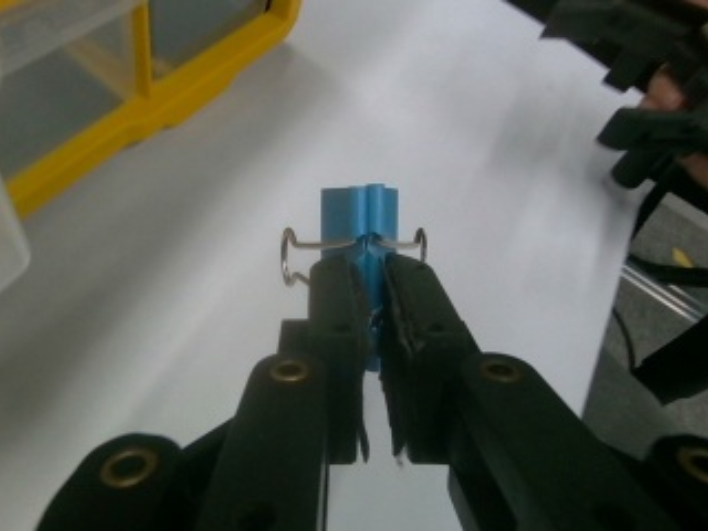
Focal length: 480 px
Question: How far into the scene is the surface at (193,74), counting from the camera?
Answer: 0.279 meters

Question: Is the surface at (279,397) at less than 0.15 meters from the camera? (Y/N)
Answer: Y

Question: The surface at (691,304) is how far from the camera?
Answer: 1.404 meters

Question: distance from camera to the surface at (412,164)?
Answer: 0.338 meters

Question: Looking at this photo, what's the depth of the surface at (184,209)?
Answer: 0.262 meters

Question: Estimate how far from the lens the surface at (319,290) is.
Answer: 0.095 meters

Question: what is distance between the surface at (538,209) and the surface at (193,74)
Answer: 0.252 meters

